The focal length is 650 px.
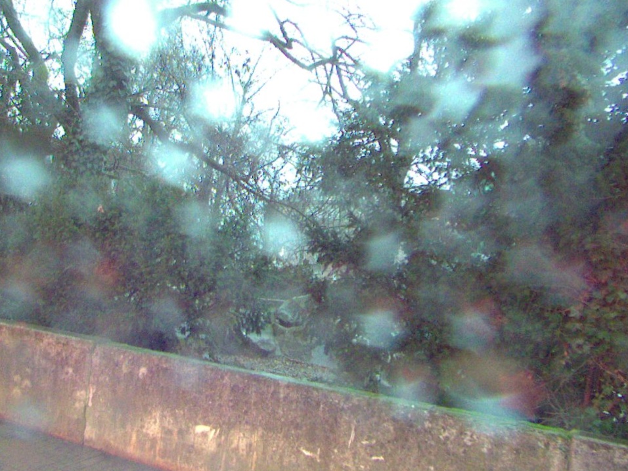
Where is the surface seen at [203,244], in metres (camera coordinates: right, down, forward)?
(-1.03, 0.07, 5.96)

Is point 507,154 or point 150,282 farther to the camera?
point 507,154

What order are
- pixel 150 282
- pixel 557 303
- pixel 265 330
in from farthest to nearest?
pixel 265 330 → pixel 150 282 → pixel 557 303

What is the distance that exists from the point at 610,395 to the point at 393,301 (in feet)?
5.86

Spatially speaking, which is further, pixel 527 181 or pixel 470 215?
pixel 470 215

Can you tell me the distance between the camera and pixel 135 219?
604 cm

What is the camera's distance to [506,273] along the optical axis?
5901mm

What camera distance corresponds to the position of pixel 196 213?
20.5 ft

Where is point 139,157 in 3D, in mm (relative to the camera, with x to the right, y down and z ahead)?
(-4614, -1999, 16844)

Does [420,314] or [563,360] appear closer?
[563,360]

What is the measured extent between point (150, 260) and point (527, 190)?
3416 mm

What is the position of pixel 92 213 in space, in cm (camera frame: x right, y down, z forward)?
(-215, -22, 609)

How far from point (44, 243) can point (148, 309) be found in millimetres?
1283

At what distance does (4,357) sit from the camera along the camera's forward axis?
5174 mm

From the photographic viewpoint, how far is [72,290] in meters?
6.19

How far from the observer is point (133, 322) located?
576 cm

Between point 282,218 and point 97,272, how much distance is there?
28.9 ft

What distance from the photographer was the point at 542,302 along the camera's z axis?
18.4 feet

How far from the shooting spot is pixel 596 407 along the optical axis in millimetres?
5315

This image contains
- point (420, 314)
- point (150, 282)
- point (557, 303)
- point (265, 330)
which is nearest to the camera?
point (557, 303)

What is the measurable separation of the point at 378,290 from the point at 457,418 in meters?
1.26

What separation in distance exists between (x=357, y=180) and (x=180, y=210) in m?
1.79

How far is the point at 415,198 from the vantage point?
609 cm
